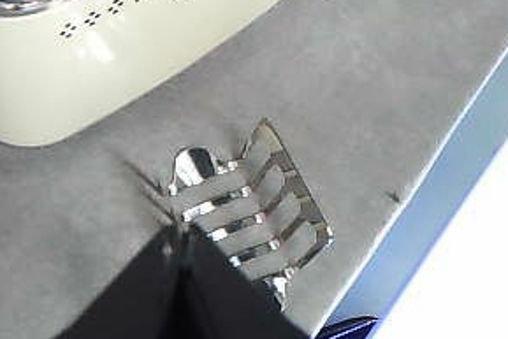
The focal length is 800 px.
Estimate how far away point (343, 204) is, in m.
0.511
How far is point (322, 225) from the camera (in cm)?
44.6
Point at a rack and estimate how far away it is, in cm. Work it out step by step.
Location: (250, 211)
Endpoints: (200, 146), (293, 276)
Apparent size = √((293 - 200)² + (276 - 146)²) = 160 px
Real size ≈ 10.0 cm
Depth = focal length × real size / apparent size = 800 × 10.0 / 160 = 50.0 cm
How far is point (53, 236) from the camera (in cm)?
48.4
